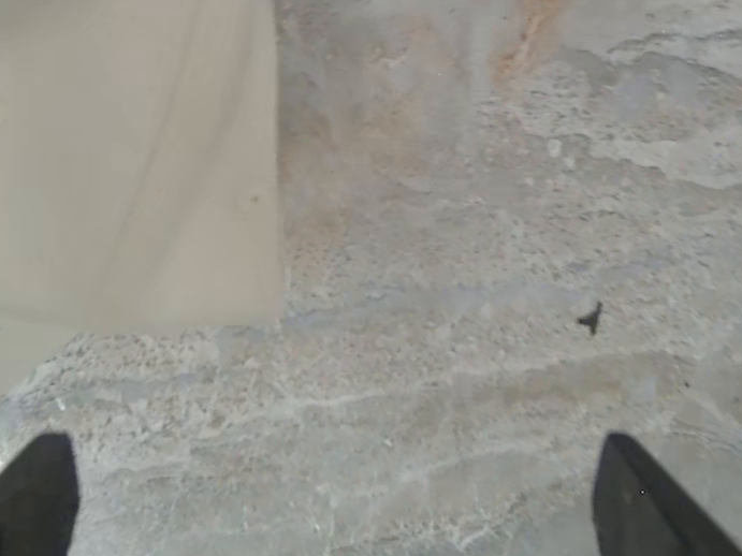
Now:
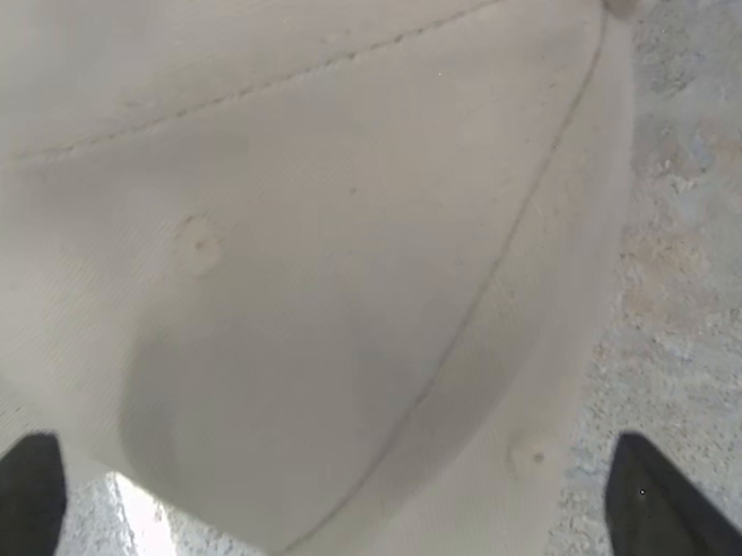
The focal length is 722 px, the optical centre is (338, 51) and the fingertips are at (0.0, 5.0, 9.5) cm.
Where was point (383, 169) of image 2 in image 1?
[100, 17]
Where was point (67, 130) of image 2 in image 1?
out of view
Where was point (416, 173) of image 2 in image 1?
[122, 15]
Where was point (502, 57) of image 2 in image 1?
out of view
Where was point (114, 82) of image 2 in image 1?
out of view
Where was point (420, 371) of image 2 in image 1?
[147, 136]
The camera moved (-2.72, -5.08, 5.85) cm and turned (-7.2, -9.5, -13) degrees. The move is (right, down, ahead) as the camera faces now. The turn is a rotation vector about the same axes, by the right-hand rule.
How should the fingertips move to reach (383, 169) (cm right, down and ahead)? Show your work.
In image 1: (100, 17)
Lens distortion: small
Without the rotation = (100, 17) rotated by (7.2, 9.5, 13) degrees = (247, -110)
Parallax in y = -110 - 169 = -279 px
Pixels from centre = -110 - 51 = -161 px
Depth = (focal length * move down - pixels from centre * move ahead) / parallax = (722 * (-5.08) - (-161) * 5.85) / (-279) = (-3667.76 - (-941.85)) / (-279) = -2725.91 / (-279) = 9.8 cm
Right of the camera = (x - centre x) * depth / focal length = (383 - 338) * 9.8 / 722 = 0.6 cm
Down from the camera = (y - centre y) * depth / focal length = (169 - 51) * 9.8 / 722 = 1.6 cm
From the fingertips = (right, down, depth) - fingertips = (0.6, 1.6, 9.8) - (0.0, 5.0, 9.5) = (0.6, -3.4, 0.3) cm
Between the fingers? no
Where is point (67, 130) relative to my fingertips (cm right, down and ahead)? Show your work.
In image 1: out of view, so can't triangulate
Estimated depth ≈ 10.6 cm
Right of the camera = (x - centre x) * depth / focal length = (67 - 338) * 10.6 / 722 = -4.0 cm
Down from the camera = (y - centre y) * depth / focal length = (130 - 51) * 10.6 / 722 = 1.2 cm
From the fingertips = (right, down, depth) - fingertips = (-4.0, 1.2, 10.6) - (0.0, 5.0, 9.5) = (-4.0, -3.8, 1.1) cm
Between the fingers? no
